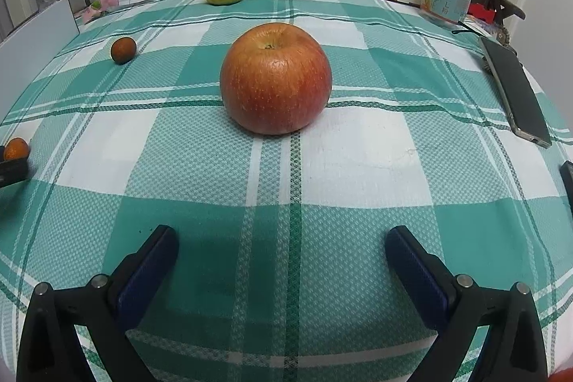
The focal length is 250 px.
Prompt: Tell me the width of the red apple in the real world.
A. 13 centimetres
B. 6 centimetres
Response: B

